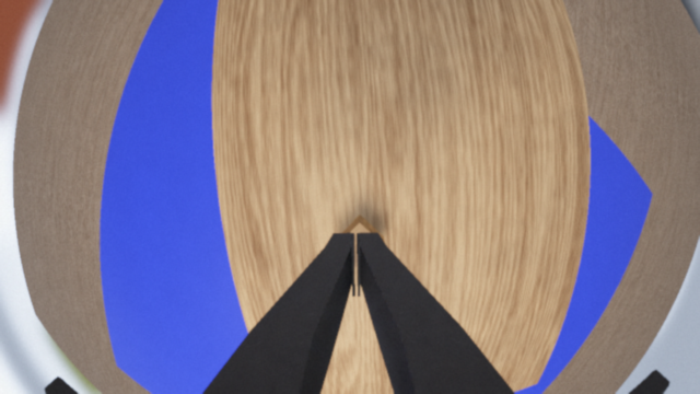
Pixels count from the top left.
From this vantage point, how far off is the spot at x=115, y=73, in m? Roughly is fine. Approx. 1.04 m
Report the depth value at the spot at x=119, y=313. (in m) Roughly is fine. Approx. 0.28 m
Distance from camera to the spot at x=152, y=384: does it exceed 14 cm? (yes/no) Yes
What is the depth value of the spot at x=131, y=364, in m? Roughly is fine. Approx. 0.31 m
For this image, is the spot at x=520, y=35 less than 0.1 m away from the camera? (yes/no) No
